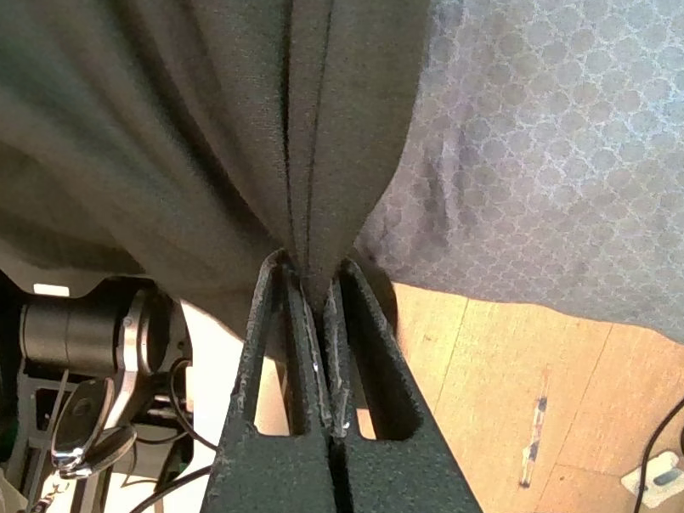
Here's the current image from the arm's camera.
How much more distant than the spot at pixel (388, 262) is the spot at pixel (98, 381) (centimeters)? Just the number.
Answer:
38
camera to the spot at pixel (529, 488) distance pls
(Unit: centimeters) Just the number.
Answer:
94
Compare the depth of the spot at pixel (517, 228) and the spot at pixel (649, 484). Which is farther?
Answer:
spot at pixel (649, 484)
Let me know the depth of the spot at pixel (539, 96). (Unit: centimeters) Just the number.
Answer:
17
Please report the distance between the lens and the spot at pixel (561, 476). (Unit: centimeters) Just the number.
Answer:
92
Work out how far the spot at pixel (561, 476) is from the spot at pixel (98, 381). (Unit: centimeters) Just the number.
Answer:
74
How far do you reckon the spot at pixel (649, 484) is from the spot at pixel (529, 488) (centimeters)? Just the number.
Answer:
17
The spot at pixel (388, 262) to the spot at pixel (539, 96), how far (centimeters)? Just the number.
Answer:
8
